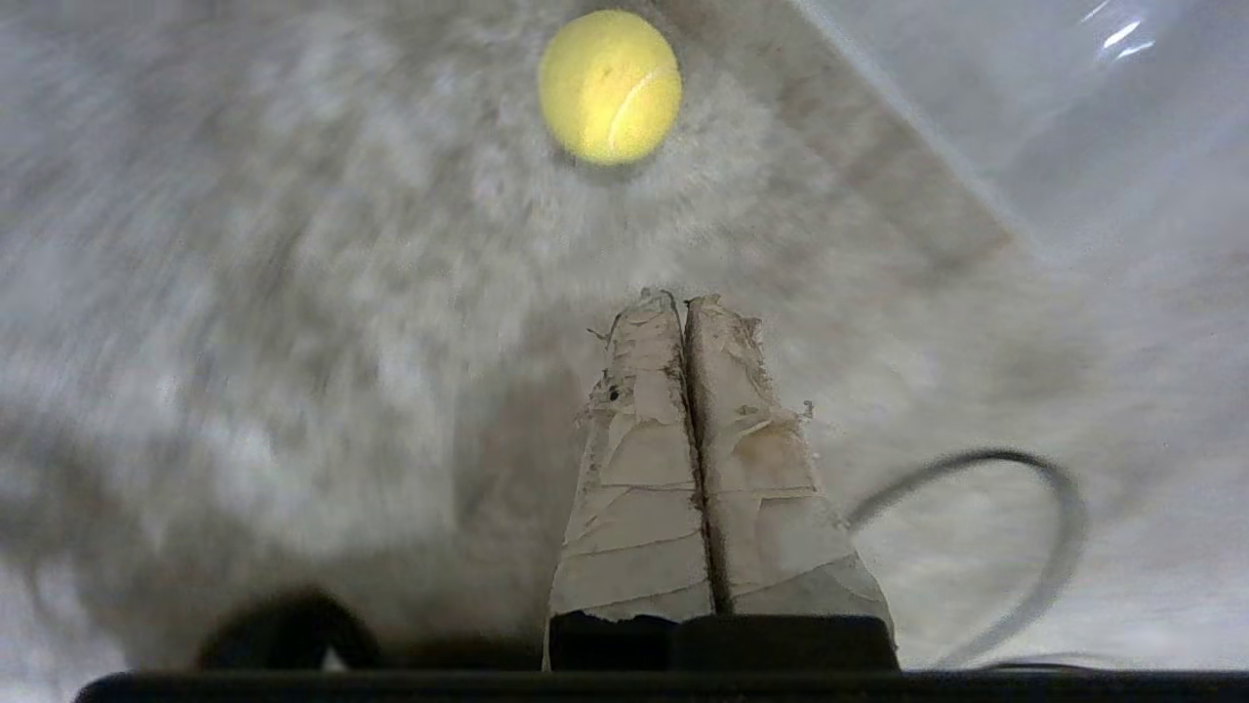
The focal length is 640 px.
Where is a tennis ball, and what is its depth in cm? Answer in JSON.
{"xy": [609, 84], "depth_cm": 26.6}
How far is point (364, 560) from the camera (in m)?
0.48
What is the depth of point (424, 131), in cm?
32.8
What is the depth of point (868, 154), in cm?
34.1
